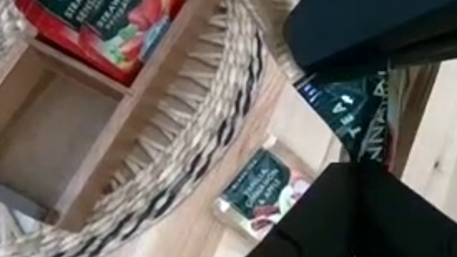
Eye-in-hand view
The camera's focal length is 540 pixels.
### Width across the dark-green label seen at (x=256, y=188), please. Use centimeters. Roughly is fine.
3 cm

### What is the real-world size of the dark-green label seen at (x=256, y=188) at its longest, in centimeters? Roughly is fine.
4 cm

